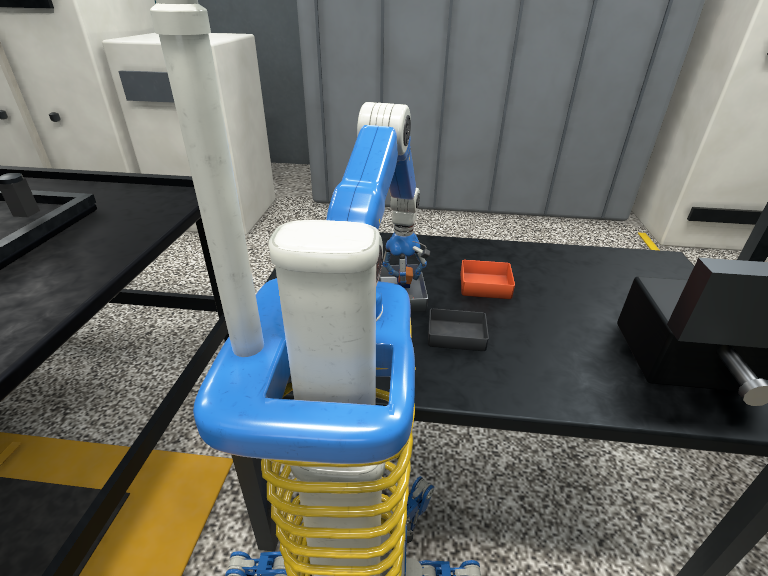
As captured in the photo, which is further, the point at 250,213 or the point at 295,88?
the point at 295,88

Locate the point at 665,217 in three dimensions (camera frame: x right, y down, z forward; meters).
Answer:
(2.181, -0.546, 3.432)

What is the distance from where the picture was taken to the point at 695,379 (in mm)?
1082

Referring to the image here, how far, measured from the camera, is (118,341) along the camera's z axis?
8.074 ft

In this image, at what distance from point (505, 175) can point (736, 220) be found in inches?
66.80

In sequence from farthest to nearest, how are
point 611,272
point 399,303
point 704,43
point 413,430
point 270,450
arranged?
point 704,43
point 413,430
point 611,272
point 399,303
point 270,450

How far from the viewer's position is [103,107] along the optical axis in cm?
302.4

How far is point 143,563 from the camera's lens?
4.915ft

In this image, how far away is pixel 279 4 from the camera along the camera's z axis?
415.5 centimetres

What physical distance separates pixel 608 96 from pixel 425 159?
1.432 m

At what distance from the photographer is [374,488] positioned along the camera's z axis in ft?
2.350

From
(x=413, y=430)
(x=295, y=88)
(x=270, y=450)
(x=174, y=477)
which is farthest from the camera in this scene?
(x=295, y=88)

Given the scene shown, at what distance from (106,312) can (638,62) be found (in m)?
3.940

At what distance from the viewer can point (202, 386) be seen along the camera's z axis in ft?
2.243

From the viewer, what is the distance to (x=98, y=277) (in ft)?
4.408

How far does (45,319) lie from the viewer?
117.2cm

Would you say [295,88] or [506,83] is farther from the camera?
[295,88]

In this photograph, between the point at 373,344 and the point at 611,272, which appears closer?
the point at 373,344

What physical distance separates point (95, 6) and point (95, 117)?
0.681m

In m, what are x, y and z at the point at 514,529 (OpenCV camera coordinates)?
(0.480, 0.889, 1.631)

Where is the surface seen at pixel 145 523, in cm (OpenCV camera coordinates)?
(-86.7, 85.6, 161.0)

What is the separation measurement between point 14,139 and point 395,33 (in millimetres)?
2887

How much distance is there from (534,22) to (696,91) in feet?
4.123
